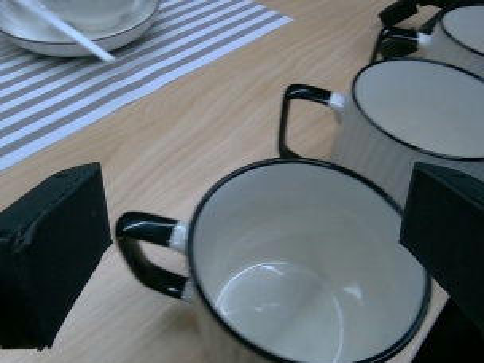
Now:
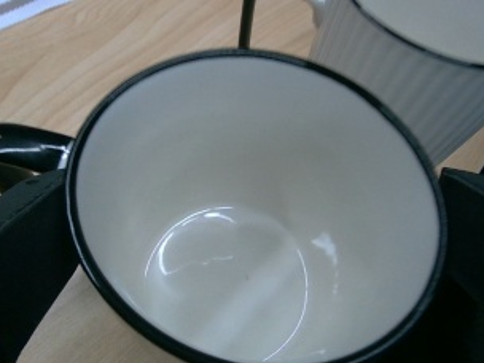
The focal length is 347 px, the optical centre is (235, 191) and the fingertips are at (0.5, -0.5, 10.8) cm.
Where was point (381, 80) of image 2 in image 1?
[386, 170]
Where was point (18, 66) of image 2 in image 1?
[104, 151]
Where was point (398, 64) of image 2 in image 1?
[398, 158]
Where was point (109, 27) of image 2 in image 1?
[171, 116]
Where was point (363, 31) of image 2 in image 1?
[371, 134]
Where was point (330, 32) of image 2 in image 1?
[348, 132]
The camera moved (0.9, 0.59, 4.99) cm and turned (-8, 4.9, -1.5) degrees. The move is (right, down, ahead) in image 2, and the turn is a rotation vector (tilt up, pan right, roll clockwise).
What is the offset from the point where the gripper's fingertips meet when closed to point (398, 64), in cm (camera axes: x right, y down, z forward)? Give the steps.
Match in image 1: (398, 158)
Lens distortion: small
With the camera's turn undone = (398, 158) rotated by (8, -4.9, 1.5) degrees = (368, 114)
Shift in y = 114 - 64 = 50 px
Pixels from centre = 114 - 191 = -77 px
Depth = (focal length * move down - pixels from centre * move ahead) / shift = (347 * 0.59 - (-77) * 4.99) / 50 = (204.73 - (-384.23)) / 50 = 588.96 / 50 = 11.8 cm
Right of the camera = (x - centre x) * depth / focal length = (398 - 235) * 11.8 / 347 = 5.5 cm
Down from the camera = (y - centre y) * depth / focal length = (64 - 191) * 11.8 / 347 = -4.3 cm
Offset = (right, down, depth) - fingertips = (5.5, -4.3, 11.8) - (0.5, -0.5, 10.8) = (5.0, -3.8, 1.0) cm
Between the fingers? no
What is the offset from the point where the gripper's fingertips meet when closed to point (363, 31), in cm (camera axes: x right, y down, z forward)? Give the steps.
Match in image 1: (371, 134)
Lens distortion: small
With the camera's turn undone = (371, 134) rotated by (8, -4.9, 1.5) degrees = (344, 88)
Shift in y = 88 - 31 = 57 px
Pixels from centre = 88 - 191 = -103 px
Depth = (focal length * move down - pixels from centre * move ahead) / shift = (347 * 0.59 - (-103) * 4.99) / 57 = (204.73 - (-513.97)) / 57 = 718.7 / 57 = 12.6 cm
Right of the camera = (x - centre x) * depth / focal length = (363 - 235) * 12.6 / 347 = 4.6 cm
Down from the camera = (y - centre y) * depth / focal length = (31 - 191) * 12.6 / 347 = -5.8 cm
Offset = (right, down, depth) - fingertips = (4.6, -5.8, 12.6) - (0.5, -0.5, 10.8) = (4.1, -5.3, 1.8) cm
Between the fingers? no
